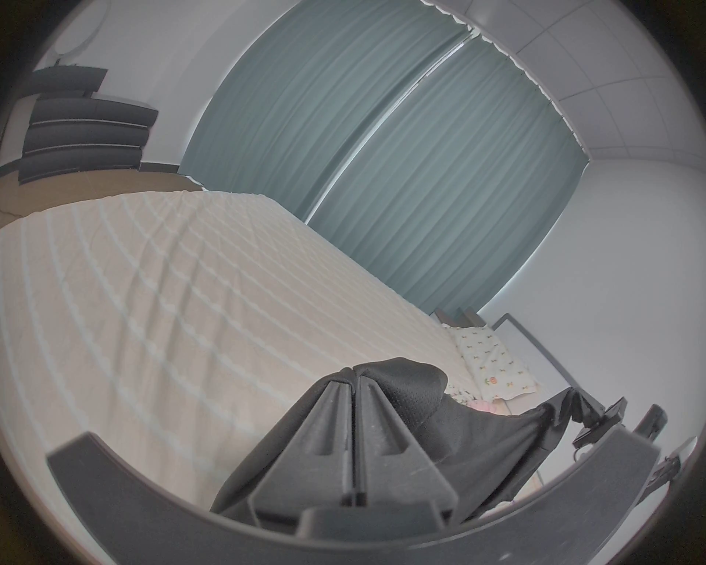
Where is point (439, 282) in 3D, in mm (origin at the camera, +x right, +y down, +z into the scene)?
(778, 3, 1619)

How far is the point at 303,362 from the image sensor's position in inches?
14.76

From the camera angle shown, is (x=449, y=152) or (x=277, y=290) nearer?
(x=277, y=290)

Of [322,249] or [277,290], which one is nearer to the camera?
[277,290]

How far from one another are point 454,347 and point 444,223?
0.963 m

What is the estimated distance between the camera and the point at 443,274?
158.6 cm

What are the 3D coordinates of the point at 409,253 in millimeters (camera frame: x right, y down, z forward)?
(474, -236, 1548)

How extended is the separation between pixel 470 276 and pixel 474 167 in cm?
93.7

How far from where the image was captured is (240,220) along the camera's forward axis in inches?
26.35

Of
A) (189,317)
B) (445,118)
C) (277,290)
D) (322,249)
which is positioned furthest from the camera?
(445,118)

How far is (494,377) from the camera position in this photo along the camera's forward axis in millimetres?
873

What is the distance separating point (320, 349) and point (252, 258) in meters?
0.341

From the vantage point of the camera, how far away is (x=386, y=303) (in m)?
1.006

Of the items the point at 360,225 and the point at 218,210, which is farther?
the point at 360,225

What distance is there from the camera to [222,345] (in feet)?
0.929

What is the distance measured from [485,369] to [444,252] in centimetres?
96.3

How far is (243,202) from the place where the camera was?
80.5cm

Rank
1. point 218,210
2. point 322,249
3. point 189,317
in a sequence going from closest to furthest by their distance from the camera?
point 189,317 < point 218,210 < point 322,249

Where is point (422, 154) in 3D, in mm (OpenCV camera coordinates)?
(536, -979, 1243)

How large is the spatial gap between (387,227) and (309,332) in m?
1.228

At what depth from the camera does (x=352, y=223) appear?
1.496 m

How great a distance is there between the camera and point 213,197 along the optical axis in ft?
2.090

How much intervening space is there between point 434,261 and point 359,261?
0.647 metres
